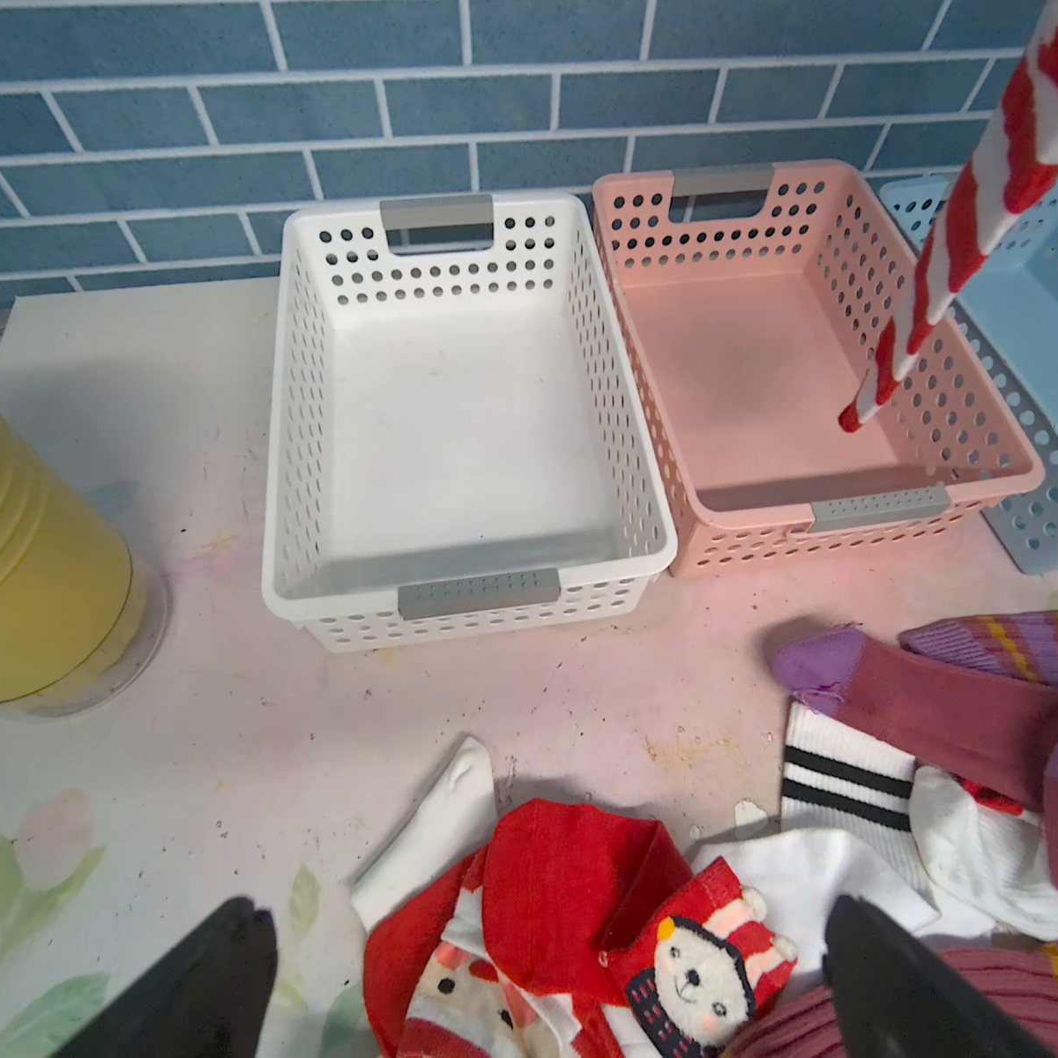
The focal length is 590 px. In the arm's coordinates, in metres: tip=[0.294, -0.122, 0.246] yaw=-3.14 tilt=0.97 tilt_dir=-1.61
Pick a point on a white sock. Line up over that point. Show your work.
White sock: pixel (455, 821)
Spot straight below the gripper: (522, 911)
Gap right in the image ≈ -0.035 m
Gap up in the image ≈ 0.038 m
Image right, in the arm's axes = (cos(yaw), sin(yaw)) = (cos(-3.14), sin(-3.14)) = (-1.000, -0.002)
Image up, in the arm's axes = (-sin(yaw), cos(yaw)) = (0.002, -1.000)
Move = gap right · image right + gap up · image up = -0.035 · (-1.000, -0.002) + 0.038 · (0.002, -1.000) = (0.035, -0.038) m
Goal = tip + move = (0.294, -0.122) + (0.035, -0.038) = (0.329, -0.160) m
Distance to move = √(0.035² + (-0.038)²) = 0.052 m
Lined up already (within 0.02 m)? 0.052 ≥ 0.02, so no
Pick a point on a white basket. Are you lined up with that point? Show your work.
White basket: pixel (466, 490)
Spot straight below the gripper: (522, 911)
Gap right in the image ≈ -0.044 m
Gap up in the image ≈ 0.238 m
Image right, in the arm's axes = (cos(yaw), sin(yaw)) = (cos(-3.14), sin(-3.14)) = (-1.000, -0.002)
Image up, in the arm's axes = (-sin(yaw), cos(yaw)) = (0.002, -1.000)
Move = gap right · image right + gap up · image up = -0.044 · (-1.000, -0.002) + 0.238 · (0.002, -1.000) = (0.044, -0.238) m
Goal = tip + move = (0.294, -0.122) + (0.044, -0.238) = (0.338, -0.360) m
Distance to move = √(0.044² + (-0.238)²) = 0.242 m
Lined up (within 0.02 m)? 0.242 ≥ 0.02, so no
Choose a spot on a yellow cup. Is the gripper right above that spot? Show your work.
Yellow cup: pixel (2, 604)
Spot straight below the gripper: (522, 911)
Gap right in the image ≈ -0.232 m
Gap up in the image ≈ 0.110 m
Image right, in the arm's axes = (cos(yaw), sin(yaw)) = (cos(-3.14), sin(-3.14)) = (-1.000, -0.002)
Image up, in the arm's axes = (-sin(yaw), cos(yaw)) = (0.002, -1.000)
Move = gap right · image right + gap up · image up = -0.232 · (-1.000, -0.002) + 0.110 · (0.002, -1.000) = (0.232, -0.110) m
Goal = tip + move = (0.294, -0.122) + (0.232, -0.110) = (0.526, -0.232) m
Distance to move = √(0.232² + (-0.110)²) = 0.257 m
Lined up (within 0.02 m)? 0.257 ≥ 0.02, so no
